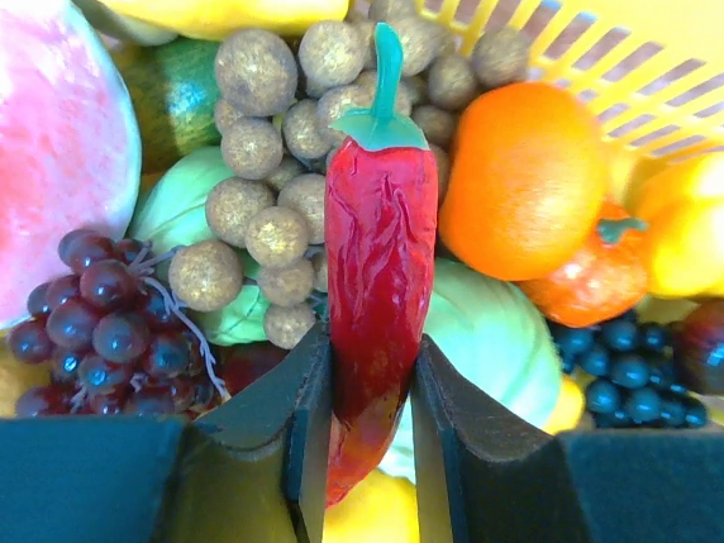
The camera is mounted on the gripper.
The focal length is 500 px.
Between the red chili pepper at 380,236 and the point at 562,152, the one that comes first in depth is the red chili pepper at 380,236.
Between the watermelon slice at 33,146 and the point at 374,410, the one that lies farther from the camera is the watermelon slice at 33,146.
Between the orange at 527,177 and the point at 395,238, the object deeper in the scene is the orange at 527,177.
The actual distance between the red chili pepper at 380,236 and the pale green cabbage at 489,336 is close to four inches.
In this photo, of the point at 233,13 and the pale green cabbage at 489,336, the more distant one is the pale green cabbage at 489,336.
